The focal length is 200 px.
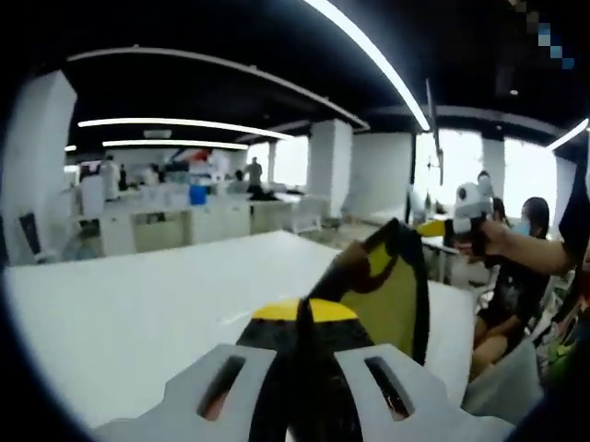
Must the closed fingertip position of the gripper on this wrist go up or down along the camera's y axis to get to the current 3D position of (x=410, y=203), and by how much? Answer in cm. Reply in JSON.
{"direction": "up", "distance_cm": 12.2}

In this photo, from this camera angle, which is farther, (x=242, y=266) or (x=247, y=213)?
(x=247, y=213)

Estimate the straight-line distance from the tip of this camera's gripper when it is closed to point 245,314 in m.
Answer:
0.441

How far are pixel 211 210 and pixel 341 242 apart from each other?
7.755ft

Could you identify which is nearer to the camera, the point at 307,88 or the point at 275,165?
the point at 307,88

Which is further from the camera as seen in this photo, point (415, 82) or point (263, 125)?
point (263, 125)

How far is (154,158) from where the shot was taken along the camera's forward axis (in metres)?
4.727

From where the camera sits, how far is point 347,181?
4.734 m

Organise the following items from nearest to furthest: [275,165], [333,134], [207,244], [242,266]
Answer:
1. [242,266]
2. [207,244]
3. [333,134]
4. [275,165]

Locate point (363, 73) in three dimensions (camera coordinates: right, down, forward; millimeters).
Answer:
(1005, -2356, 2474)

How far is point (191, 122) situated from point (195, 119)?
181 mm

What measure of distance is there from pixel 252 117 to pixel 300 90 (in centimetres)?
212.1

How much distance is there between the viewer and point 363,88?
299.5cm

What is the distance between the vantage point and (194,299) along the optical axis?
495 millimetres

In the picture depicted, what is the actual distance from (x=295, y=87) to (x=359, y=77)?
111.0cm

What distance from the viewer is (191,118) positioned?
3.977 m

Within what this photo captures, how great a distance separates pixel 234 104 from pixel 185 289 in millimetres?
4323

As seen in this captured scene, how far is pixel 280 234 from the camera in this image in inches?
49.64

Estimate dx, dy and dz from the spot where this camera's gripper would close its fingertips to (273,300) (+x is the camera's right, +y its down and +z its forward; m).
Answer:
(-0.087, 0.208, 0.435)

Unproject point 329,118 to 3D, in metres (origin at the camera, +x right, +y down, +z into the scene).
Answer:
(0.685, -2.483, 4.495)

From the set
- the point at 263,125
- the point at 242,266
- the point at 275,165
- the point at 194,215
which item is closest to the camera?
the point at 242,266

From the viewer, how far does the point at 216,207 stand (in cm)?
218.4

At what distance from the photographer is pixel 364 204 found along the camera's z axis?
4989 millimetres

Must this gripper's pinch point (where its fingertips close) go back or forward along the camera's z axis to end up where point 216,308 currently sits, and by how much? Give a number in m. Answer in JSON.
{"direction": "forward", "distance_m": 0.356}

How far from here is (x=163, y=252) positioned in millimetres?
769

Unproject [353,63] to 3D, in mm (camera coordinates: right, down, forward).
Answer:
(781, -2336, 2256)

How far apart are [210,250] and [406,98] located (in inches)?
127.94
